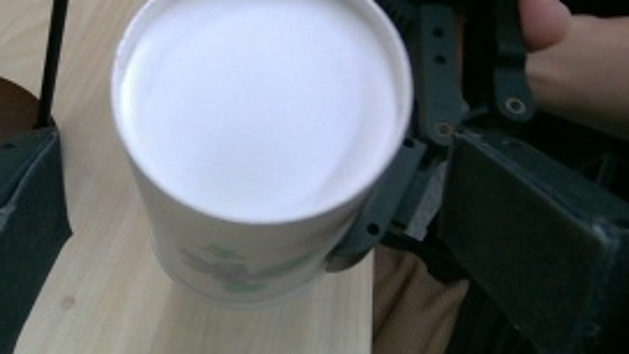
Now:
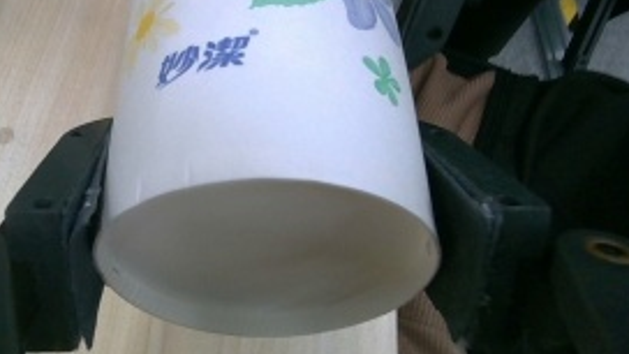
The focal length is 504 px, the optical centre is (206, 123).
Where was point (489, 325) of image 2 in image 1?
on the gripper
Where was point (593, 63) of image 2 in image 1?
hidden
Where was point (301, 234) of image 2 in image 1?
out of view
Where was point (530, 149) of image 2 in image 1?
out of view
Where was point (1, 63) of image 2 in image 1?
[72, 241]
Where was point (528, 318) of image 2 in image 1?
on the gripper
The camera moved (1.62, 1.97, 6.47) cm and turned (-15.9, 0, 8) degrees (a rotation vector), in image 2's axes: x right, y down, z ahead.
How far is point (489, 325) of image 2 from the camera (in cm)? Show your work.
Same point in image 1: it moves with the camera, so can't triangulate
Depth ~ 6.5 cm
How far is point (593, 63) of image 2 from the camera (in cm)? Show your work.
Same point in image 1: hidden, so can't triangulate
Depth ~ 125.7 cm
